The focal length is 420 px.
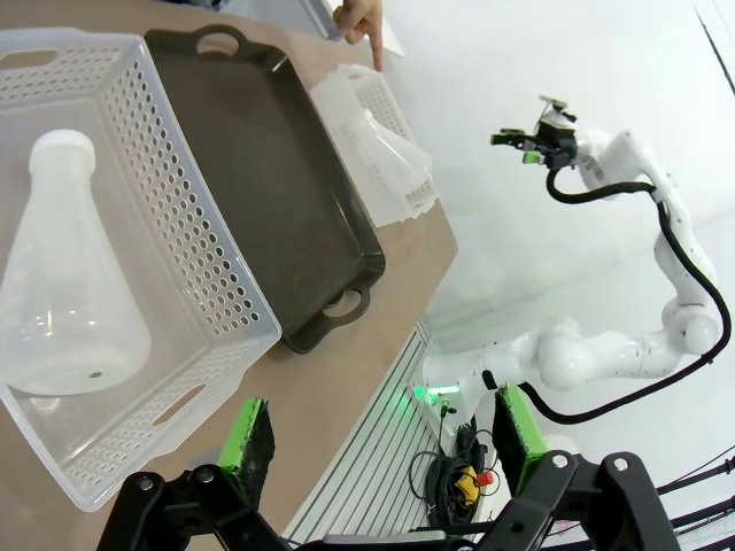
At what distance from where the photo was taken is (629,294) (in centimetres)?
161.4

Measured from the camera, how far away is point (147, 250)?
318 mm

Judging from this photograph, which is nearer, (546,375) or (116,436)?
(116,436)

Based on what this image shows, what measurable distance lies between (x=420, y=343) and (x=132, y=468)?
931 millimetres

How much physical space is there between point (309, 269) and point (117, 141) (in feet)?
0.890

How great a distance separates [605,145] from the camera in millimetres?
744

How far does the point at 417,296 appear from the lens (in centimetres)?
76.7

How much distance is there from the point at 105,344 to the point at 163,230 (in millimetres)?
160

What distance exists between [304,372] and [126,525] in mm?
377

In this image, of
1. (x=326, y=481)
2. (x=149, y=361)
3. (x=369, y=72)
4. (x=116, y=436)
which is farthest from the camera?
(x=369, y=72)

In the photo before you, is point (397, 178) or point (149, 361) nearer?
point (149, 361)

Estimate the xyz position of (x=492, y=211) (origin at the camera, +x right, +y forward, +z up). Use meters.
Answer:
(0.533, 1.695, 0.295)

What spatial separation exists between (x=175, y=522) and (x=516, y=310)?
1963 millimetres

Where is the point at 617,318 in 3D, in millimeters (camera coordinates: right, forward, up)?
(1117, 1618, -166)

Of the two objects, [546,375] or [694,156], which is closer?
[546,375]

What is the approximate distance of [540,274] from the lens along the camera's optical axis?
1808 mm

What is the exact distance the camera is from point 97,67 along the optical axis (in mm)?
258

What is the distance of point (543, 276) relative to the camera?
1.804 metres

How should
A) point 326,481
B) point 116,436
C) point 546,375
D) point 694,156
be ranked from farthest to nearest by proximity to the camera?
point 694,156 → point 546,375 → point 326,481 → point 116,436

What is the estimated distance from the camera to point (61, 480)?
0.149 m

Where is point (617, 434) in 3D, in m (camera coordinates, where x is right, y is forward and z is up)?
(1.155, 1.582, -0.706)

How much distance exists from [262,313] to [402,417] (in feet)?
2.152

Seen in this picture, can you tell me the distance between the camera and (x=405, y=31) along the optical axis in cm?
129.8
